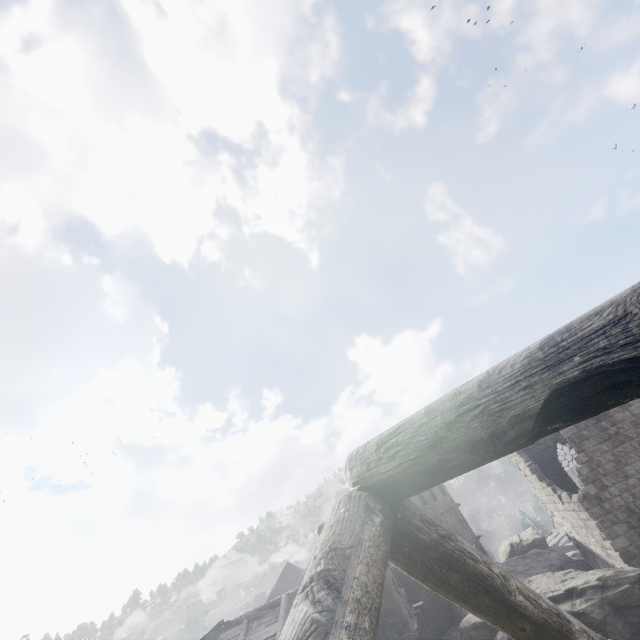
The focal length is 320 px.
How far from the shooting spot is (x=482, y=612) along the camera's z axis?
2.52m

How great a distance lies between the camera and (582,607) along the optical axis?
12.5 meters

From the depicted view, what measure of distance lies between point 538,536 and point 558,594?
1875cm

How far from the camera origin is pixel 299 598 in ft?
5.21

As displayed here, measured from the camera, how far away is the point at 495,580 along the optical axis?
2520 mm

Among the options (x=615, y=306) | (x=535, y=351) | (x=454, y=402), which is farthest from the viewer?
(x=454, y=402)

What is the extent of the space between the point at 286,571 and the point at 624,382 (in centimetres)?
5795

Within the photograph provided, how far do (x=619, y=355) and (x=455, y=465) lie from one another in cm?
98

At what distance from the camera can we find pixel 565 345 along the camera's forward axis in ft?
5.13

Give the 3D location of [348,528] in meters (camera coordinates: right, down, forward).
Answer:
(0.17, 1.22, 1.87)

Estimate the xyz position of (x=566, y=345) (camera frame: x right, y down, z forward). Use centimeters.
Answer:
(120, 12, 156)

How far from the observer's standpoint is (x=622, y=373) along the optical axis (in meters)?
1.44

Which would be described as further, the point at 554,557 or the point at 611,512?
the point at 554,557

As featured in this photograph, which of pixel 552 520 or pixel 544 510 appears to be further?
pixel 544 510

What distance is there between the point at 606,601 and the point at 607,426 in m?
7.69

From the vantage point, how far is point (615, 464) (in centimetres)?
1570

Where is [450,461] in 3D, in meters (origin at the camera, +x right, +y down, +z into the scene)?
(0.76, 0.82, 1.86)

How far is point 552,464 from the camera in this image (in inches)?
821

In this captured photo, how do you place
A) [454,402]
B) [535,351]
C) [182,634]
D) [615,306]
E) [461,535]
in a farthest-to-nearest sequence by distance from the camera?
[182,634], [461,535], [454,402], [535,351], [615,306]

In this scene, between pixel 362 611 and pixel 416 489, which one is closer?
pixel 362 611

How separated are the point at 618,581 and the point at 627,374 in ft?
61.4

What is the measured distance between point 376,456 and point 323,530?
21.9 inches

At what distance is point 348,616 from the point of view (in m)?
1.45
